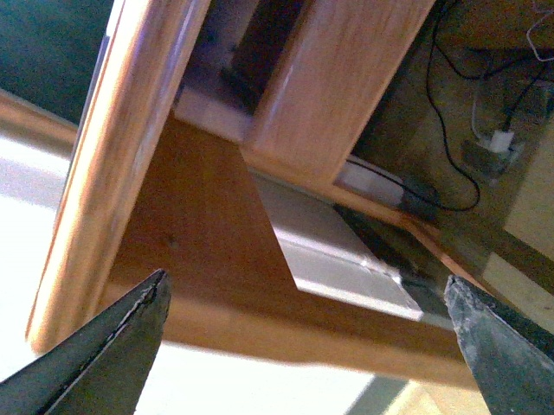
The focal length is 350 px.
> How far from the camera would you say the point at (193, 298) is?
Approximately 19.7 cm.
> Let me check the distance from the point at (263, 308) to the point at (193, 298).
About 4.7 cm.
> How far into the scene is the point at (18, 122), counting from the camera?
It's roughly 45.5 cm from the lens.
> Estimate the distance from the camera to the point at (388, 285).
I'd estimate 69.7 cm.
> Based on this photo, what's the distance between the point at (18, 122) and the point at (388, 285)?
Just about 67.4 cm.
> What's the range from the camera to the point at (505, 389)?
It's 7.8 cm away.
